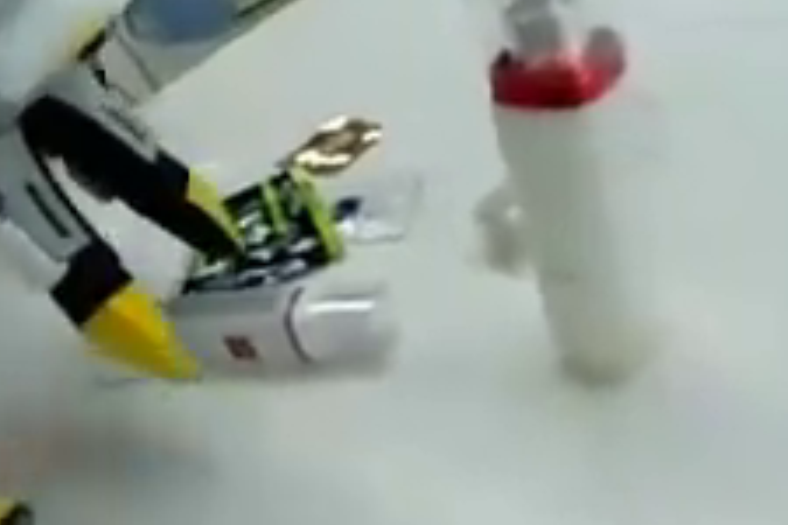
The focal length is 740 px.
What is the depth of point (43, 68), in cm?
24.1
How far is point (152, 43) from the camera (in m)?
3.685
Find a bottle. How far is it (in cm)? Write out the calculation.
Pixel: (555, 43)
Edge pixels: (506, 168), (626, 142)
Apparent span = √((626 - 506)² + (168 - 142)²) = 123 px
Actual span ≈ 3.9 cm
Distance = focal length × actual span / apparent span = 740 × 3.9 / 123 = 23.5 cm
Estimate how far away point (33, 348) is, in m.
0.403
